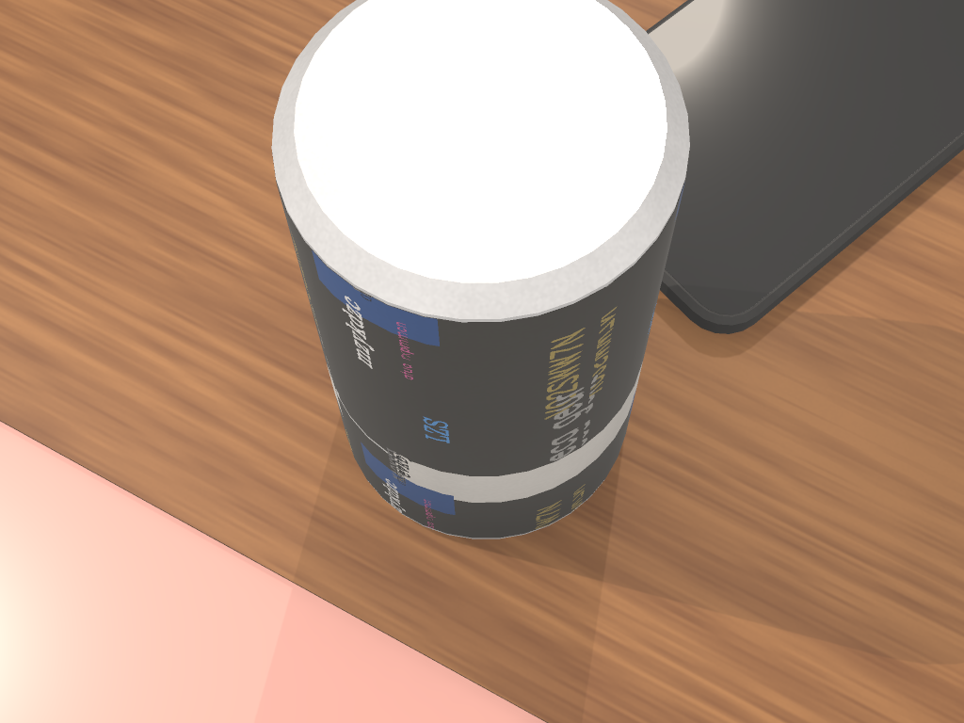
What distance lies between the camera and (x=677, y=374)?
1.092 feet

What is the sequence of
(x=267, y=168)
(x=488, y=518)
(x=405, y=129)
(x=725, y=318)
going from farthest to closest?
(x=267, y=168)
(x=725, y=318)
(x=488, y=518)
(x=405, y=129)

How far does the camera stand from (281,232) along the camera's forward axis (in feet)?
1.15

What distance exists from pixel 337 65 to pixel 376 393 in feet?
0.20

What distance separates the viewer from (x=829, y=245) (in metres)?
0.34

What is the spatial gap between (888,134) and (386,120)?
17.6 centimetres

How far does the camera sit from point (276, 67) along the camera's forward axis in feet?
1.21

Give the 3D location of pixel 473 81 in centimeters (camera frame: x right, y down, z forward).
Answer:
(-0.1, -4.4, 22.1)

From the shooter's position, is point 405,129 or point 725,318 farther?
point 725,318

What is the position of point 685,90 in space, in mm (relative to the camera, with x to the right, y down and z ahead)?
(52, -68, 355)

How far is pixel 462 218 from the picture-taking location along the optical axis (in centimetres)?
21.1

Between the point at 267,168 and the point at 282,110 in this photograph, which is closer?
the point at 282,110

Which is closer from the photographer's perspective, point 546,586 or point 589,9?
point 589,9

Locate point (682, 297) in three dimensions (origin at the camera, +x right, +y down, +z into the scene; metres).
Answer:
(0.048, -0.015, 0.333)

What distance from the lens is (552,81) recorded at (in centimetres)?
22.1

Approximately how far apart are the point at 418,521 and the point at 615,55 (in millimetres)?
128

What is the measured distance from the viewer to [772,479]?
0.32m

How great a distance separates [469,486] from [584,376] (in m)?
0.05

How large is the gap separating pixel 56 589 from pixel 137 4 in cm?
16.0

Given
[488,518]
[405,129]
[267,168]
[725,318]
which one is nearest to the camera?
[405,129]

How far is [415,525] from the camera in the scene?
0.32 metres

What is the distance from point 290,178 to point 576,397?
0.07m

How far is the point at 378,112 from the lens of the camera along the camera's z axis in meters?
0.22
